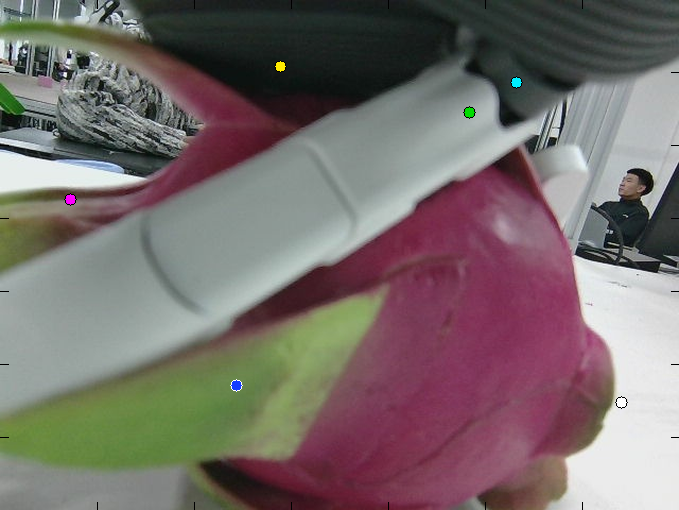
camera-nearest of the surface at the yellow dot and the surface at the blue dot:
surface at the blue dot
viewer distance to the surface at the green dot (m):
0.073
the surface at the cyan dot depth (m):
0.073
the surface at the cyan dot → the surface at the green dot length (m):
0.009
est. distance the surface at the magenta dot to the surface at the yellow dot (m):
0.047
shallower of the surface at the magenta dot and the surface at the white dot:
surface at the magenta dot
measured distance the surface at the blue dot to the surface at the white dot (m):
0.230
